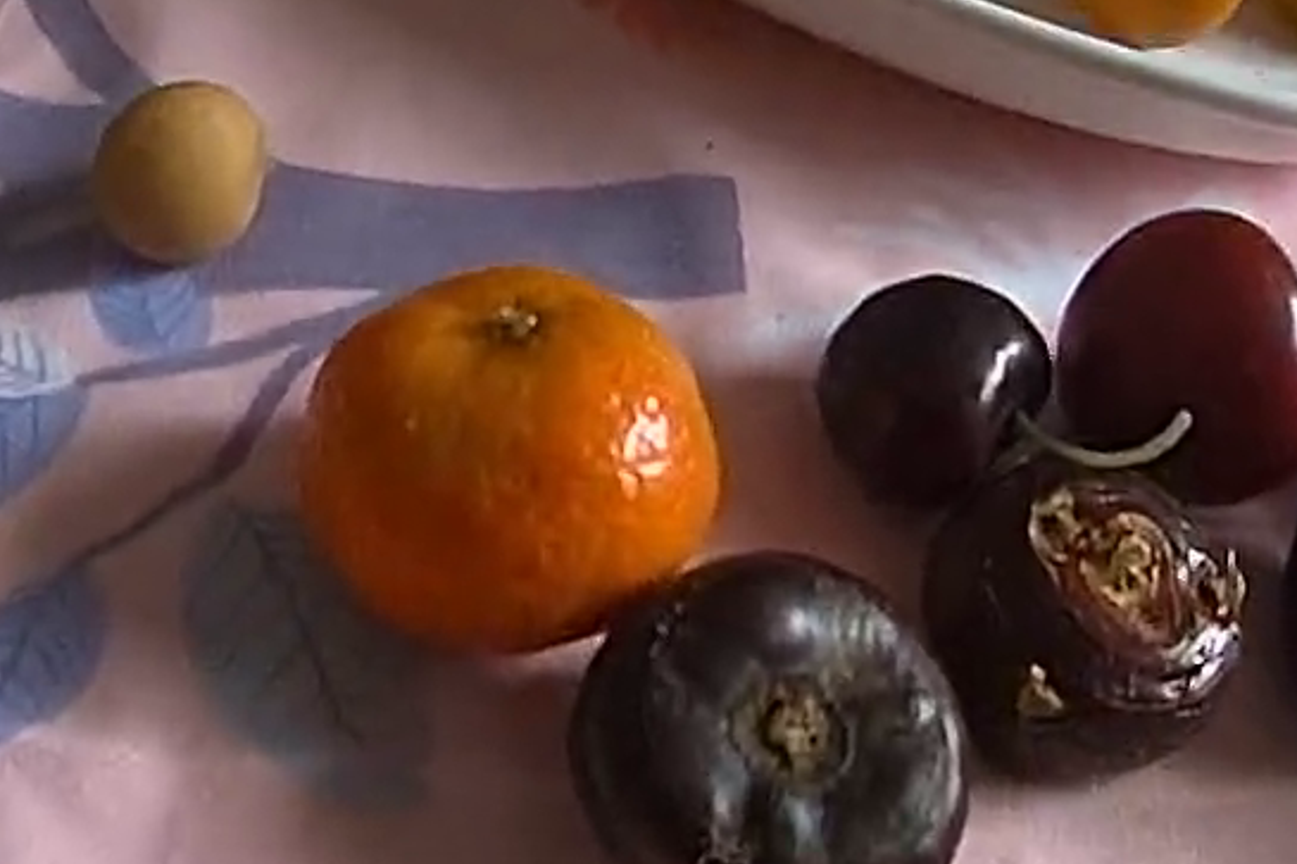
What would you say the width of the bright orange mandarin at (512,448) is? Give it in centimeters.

It measures about 4.3cm.

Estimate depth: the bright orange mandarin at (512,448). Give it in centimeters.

The camera is 14.6cm from the bright orange mandarin at (512,448).

